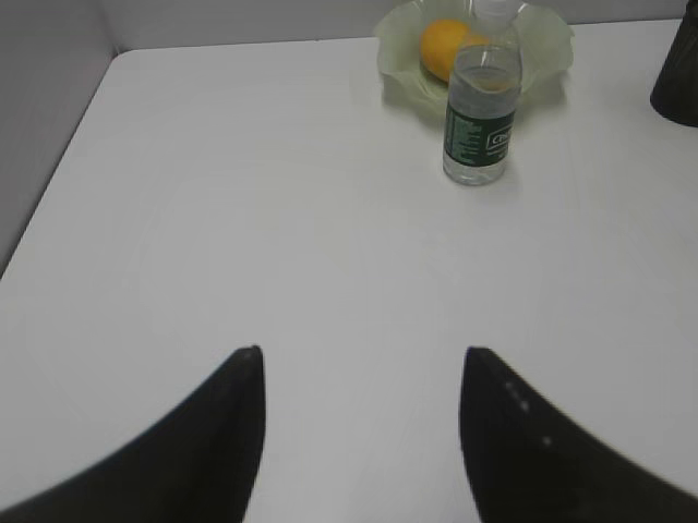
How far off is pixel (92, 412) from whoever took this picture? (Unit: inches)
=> 14.7 in.
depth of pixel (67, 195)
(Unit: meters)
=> 0.523 m.
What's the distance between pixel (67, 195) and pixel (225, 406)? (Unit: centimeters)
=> 50.6 cm.
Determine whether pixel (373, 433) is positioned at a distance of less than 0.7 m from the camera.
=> Yes.
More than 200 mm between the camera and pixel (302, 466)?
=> Yes.
